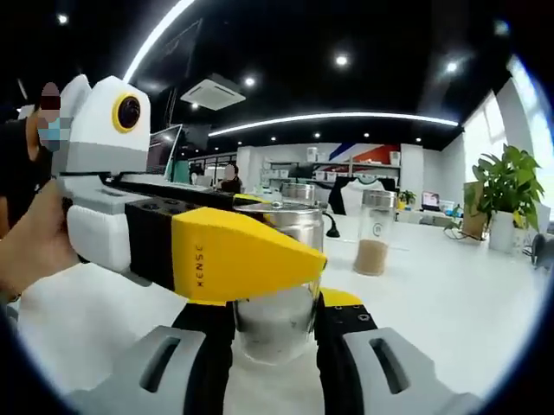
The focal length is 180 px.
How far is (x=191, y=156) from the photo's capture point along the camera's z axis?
5.59 metres

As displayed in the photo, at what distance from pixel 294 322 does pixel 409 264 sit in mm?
305

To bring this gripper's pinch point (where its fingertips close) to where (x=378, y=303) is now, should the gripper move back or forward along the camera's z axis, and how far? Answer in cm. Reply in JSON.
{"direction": "forward", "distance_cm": 2.9}

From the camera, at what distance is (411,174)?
3.75 metres

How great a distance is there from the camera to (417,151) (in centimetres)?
365.5

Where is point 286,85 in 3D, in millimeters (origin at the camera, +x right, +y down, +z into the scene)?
(231, -2290, 2854)

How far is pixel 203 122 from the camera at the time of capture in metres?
4.43

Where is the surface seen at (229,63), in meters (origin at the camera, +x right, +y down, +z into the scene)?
(-0.711, -2.294, 2.170)

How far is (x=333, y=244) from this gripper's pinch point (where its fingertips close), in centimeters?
29.5

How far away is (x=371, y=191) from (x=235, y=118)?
4.89 m

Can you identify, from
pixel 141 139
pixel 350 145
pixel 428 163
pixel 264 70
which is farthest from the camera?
pixel 350 145

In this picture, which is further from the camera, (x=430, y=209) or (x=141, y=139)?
(x=430, y=209)

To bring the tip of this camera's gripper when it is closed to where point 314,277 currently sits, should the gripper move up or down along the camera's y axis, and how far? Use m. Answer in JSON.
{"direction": "up", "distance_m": 0.032}

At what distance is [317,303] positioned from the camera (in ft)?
0.29

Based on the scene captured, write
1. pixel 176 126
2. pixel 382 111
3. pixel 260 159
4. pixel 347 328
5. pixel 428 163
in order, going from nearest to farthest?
pixel 347 328
pixel 176 126
pixel 382 111
pixel 428 163
pixel 260 159

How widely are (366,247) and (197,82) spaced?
10.898 ft

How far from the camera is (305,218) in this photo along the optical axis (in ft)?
0.22

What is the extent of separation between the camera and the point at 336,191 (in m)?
1.20

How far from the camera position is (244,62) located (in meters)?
2.18

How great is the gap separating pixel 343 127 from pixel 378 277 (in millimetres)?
5232

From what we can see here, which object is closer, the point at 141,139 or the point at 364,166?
the point at 141,139

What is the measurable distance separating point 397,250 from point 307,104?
399.8 centimetres

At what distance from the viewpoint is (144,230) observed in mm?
44

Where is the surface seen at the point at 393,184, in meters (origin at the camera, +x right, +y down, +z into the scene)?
(0.706, -0.137, 0.915)

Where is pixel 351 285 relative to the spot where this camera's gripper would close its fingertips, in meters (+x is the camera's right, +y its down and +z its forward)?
(0.086, 0.044, 0.075)

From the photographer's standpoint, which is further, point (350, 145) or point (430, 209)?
point (350, 145)

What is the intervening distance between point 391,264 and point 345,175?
496.1 cm
